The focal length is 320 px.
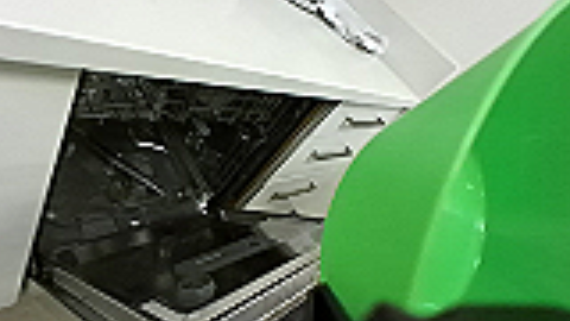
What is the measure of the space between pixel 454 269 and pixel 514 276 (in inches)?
1.13

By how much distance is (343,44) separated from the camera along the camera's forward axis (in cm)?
108.2

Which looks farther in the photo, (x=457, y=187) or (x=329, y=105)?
(x=329, y=105)

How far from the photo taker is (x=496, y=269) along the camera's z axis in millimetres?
181

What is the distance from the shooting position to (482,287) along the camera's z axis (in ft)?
0.597

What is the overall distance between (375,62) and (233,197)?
0.722m

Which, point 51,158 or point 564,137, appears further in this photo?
point 51,158

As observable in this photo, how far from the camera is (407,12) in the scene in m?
1.238

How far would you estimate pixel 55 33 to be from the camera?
319 mm

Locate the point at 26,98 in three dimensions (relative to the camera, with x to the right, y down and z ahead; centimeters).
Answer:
(-32.4, -7.8, 39.7)

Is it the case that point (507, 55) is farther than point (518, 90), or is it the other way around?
point (518, 90)

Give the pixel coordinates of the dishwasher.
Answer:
[183,215]

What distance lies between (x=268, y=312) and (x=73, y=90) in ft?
1.318

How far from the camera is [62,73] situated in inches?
15.68

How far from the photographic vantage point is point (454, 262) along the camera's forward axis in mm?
183

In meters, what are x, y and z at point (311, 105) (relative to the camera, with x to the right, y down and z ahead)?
(0.075, -0.156, 0.911)

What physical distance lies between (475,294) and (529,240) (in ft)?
0.132

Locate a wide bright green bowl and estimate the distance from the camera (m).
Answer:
[461,190], 0.181 m

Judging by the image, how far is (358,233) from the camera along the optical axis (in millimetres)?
106
